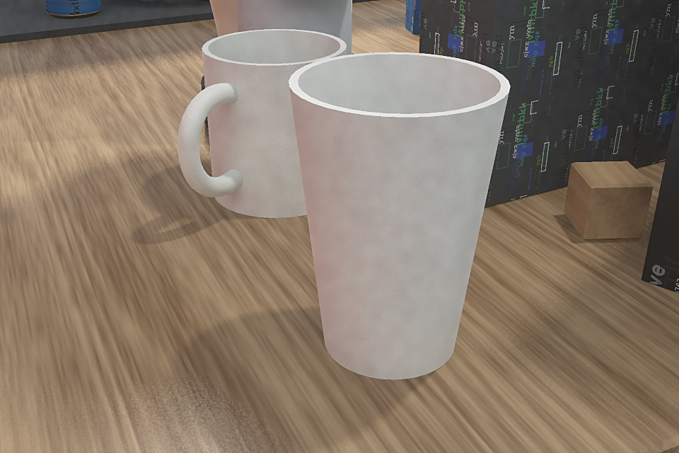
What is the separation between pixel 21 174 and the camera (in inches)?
18.00

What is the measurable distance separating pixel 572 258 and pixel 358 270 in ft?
0.480

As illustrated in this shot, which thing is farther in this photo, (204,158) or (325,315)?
(204,158)

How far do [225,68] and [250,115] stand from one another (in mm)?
25

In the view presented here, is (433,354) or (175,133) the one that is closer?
(433,354)

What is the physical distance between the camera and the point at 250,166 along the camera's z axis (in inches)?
15.59

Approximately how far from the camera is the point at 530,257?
370 mm

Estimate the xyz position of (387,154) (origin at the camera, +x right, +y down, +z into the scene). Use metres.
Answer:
(0.015, -0.022, 0.238)

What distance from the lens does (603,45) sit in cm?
41.1

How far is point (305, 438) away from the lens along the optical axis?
0.261 meters

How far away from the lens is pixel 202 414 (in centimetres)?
27.2

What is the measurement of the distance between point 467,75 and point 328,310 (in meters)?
0.099

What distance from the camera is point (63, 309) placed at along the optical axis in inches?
13.00

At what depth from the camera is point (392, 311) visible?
0.271m

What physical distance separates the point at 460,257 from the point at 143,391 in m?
0.123

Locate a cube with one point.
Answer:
(607, 200)

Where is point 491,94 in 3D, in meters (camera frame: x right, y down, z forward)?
(0.052, -0.046, 0.272)

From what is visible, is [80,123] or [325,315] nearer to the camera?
[325,315]
